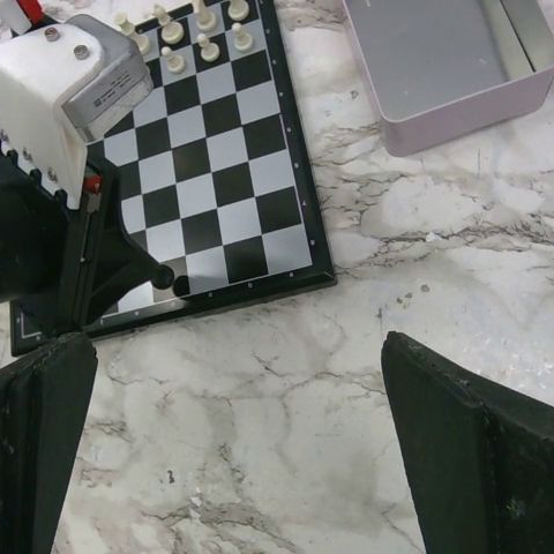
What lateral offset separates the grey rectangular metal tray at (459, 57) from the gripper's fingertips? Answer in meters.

right by 0.162

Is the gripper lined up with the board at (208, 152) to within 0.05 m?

nope

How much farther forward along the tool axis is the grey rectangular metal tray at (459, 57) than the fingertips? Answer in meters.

0.289

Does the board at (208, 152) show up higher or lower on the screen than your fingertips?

higher

